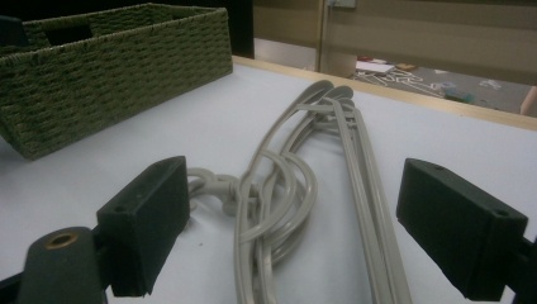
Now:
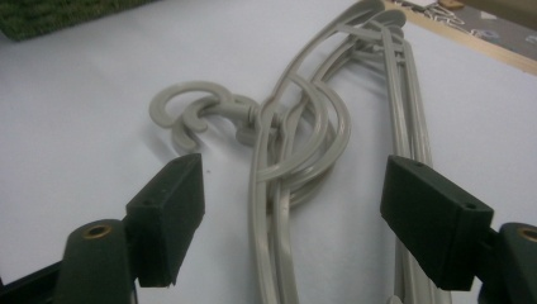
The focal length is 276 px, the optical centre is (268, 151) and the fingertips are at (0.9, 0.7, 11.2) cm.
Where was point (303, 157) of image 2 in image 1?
[279, 216]
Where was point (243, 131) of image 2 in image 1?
[228, 204]
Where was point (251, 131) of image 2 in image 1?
[234, 202]
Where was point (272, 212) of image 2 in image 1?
[257, 270]
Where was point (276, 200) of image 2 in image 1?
[259, 258]
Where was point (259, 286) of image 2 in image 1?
out of view
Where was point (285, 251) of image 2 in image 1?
[271, 303]
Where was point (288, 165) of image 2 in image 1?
[267, 223]
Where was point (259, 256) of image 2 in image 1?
out of view
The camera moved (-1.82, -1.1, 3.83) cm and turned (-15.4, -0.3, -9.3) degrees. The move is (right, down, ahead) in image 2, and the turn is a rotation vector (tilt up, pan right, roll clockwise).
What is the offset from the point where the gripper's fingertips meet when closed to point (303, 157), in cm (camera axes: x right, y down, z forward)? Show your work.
In image 1: (279, 216)
Lens distortion: small
With the camera's turn undone = (279, 216) rotated by (15.4, 0.3, 9.3) degrees = (276, 142)
Disparity in x = 276 - 303 = -27 px
Pixels from centre = 276 - 268 = 8 px
Depth = (focal length * move right - pixels from centre * move ahead) / disparity = (276 * (-1.82) - 8 * 3.83) / (-27) = (-502.32 - 30.64) / (-27) = -532.96 / (-27) = 19.7 cm
Right of the camera = (x - centre x) * depth / focal length = (303 - 268) * 19.7 / 276 = 2.5 cm
Down from the camera = (y - centre y) * depth / focal length = (157 - 151) * 19.7 / 276 = 0.4 cm
Offset = (right, down, depth) - fingertips = (2.5, 0.4, 19.7) - (0.9, 0.7, 11.2) = (1.6, -0.3, 8.5) cm
Is that point where the fingertips would close? no
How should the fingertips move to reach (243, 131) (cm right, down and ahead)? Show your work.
In image 1: (228, 204)
Lens distortion: small
With the camera's turn undone = (228, 204) rotated by (15.4, 0.3, 9.3) degrees = (228, 123)
Disparity in x = 228 - 243 = -15 px
Pixels from centre = 228 - 268 = -40 px
Depth = (focal length * move right - pixels from centre * move ahead) / disparity = (276 * (-1.82) - (-40) * 3.83) / (-15) = (-502.32 - (-153.2)) / (-15) = -349.12 / (-15) = 23.3 cm
Right of the camera = (x - centre x) * depth / focal length = (243 - 268) * 23.3 / 276 = -2.1 cm
Down from the camera = (y - centre y) * depth / focal length = (131 - 151) * 23.3 / 276 = -1.7 cm
Offset = (right, down, depth) - fingertips = (-2.1, -1.7, 23.3) - (0.9, 0.7, 11.2) = (-3.0, -2.4, 12.1) cm
Is that point where the fingertips would close? no
